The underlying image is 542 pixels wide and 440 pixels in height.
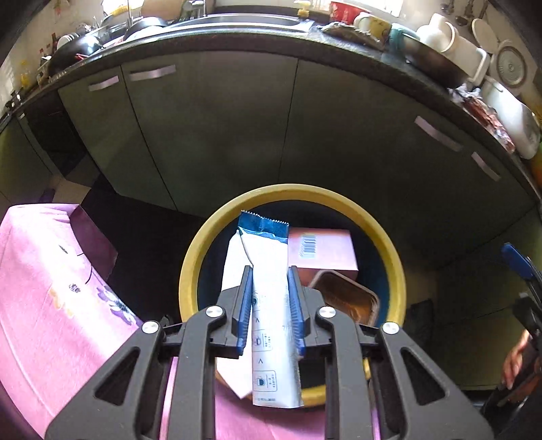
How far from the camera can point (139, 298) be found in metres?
0.673

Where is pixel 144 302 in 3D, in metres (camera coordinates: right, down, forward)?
(-0.486, 0.314, 0.668)

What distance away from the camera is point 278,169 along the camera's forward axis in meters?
0.511

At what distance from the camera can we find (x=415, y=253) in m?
0.689

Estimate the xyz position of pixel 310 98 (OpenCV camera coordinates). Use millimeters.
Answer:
(75, -222, 325)

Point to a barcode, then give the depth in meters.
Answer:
(308, 246), 0.213 meters

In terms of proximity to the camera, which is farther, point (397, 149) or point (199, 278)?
point (397, 149)

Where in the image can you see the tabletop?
(51, 288)

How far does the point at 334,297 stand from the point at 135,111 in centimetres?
59.8

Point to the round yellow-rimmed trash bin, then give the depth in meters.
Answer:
[189, 267], 0.179 meters

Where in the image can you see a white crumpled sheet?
(231, 263)

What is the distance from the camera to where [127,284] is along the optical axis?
69.4 cm

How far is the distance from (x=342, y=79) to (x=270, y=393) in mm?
394

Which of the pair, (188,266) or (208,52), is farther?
(208,52)

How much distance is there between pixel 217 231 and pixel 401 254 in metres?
0.795

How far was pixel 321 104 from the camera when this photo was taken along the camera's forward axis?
0.329 meters

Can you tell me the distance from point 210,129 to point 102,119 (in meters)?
0.402

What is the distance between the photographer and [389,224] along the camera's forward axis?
57.8 cm

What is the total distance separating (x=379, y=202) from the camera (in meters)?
0.508

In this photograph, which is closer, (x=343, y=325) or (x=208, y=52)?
(x=343, y=325)

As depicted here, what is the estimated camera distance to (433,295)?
2.570 ft
